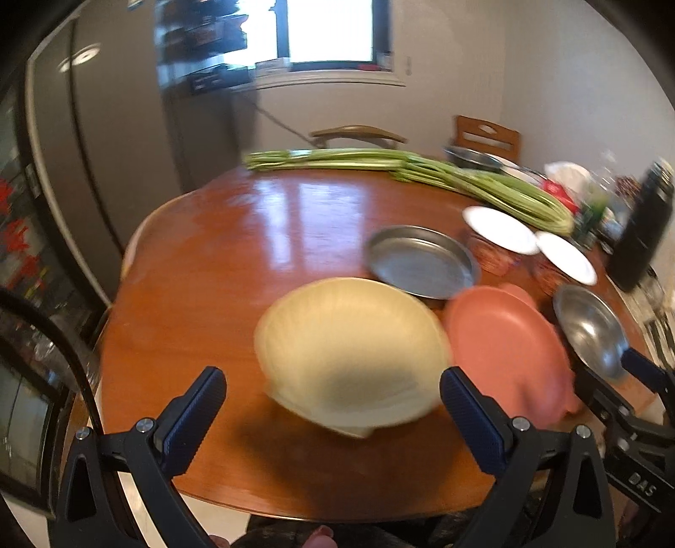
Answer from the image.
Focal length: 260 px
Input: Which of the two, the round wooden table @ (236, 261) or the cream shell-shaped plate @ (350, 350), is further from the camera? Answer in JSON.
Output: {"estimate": "round wooden table"}
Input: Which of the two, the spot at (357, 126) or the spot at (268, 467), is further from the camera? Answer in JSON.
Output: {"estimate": "spot at (357, 126)"}
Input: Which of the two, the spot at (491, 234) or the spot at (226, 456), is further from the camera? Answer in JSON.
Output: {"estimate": "spot at (491, 234)"}
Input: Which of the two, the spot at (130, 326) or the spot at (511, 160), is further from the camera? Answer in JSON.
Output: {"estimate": "spot at (511, 160)"}
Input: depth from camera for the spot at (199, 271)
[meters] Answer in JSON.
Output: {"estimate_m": 0.300}
